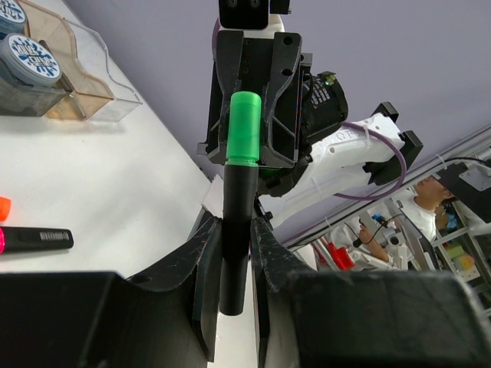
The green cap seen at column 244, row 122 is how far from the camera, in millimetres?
Somewhere near 137 mm.
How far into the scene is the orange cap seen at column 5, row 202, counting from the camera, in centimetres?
29.8 cm.
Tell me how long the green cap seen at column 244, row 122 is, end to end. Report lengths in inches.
close to 1.3 in
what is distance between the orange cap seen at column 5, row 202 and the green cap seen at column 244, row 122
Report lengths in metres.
Around 0.293 m, point to point.
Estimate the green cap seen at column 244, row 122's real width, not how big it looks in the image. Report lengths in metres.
Just about 0.014 m.
